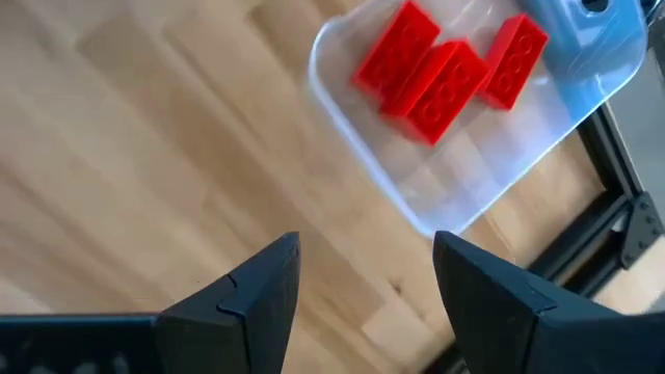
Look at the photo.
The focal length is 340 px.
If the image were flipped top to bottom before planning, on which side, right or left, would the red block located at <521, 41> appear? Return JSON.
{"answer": "right"}
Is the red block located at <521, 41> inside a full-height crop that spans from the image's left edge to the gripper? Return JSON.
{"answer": "no"}
